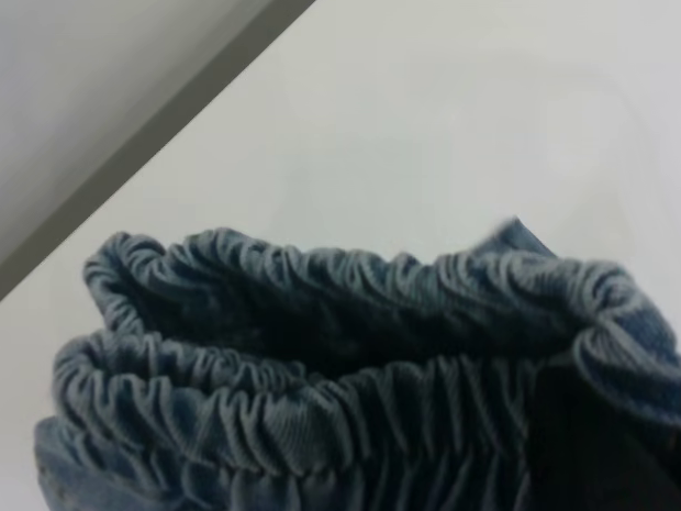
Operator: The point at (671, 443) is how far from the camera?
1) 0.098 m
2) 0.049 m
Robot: 1
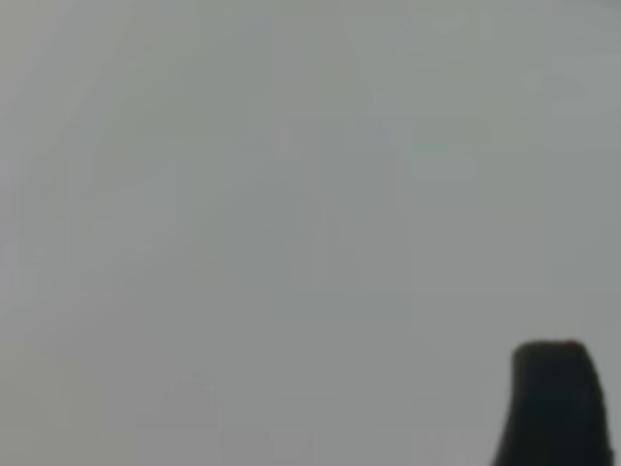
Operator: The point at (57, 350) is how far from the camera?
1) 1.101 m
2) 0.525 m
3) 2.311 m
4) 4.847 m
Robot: 2
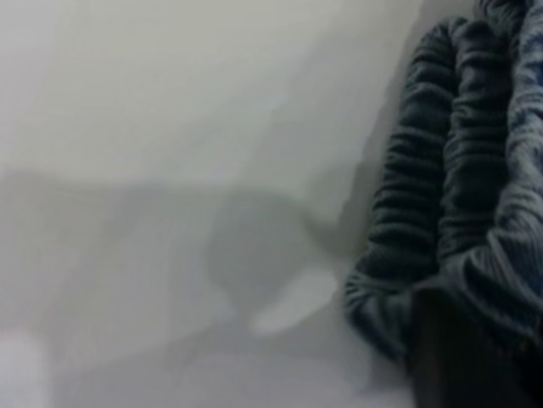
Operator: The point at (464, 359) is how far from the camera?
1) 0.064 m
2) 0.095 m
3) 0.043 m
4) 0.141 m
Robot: 2
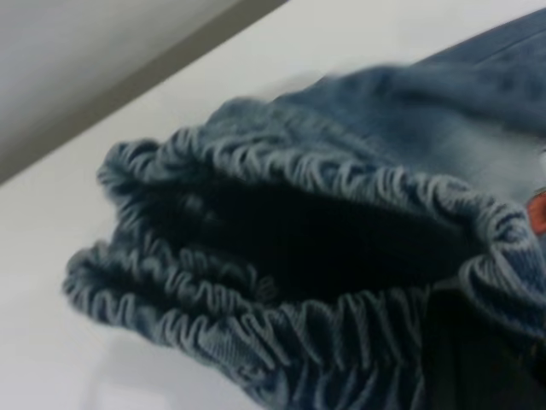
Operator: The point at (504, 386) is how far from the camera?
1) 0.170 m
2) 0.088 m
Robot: 2
